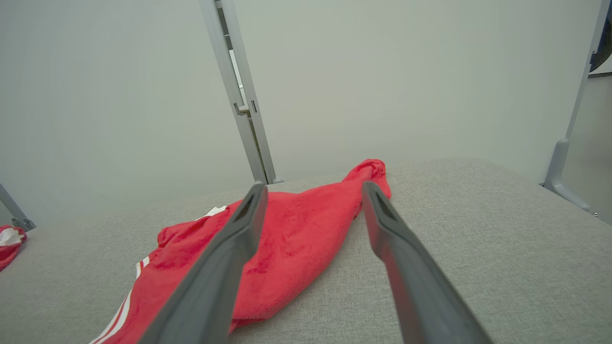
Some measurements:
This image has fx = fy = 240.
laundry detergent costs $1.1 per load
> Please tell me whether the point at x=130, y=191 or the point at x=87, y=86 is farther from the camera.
the point at x=130, y=191
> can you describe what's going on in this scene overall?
a red garment with white stripes is lying crumpled on a grey speckled surface, with the two gripper fingers in front of it. behind it are pale panels with a metal frame piece, and a bit more red and white fabric shows at the far left.
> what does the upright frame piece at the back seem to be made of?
metal, by the look of it
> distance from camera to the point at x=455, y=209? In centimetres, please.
32.6 centimetres
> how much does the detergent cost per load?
it costs $1.1 per load.
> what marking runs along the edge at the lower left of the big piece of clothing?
white stripes
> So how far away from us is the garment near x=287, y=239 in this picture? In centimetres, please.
27.2 centimetres
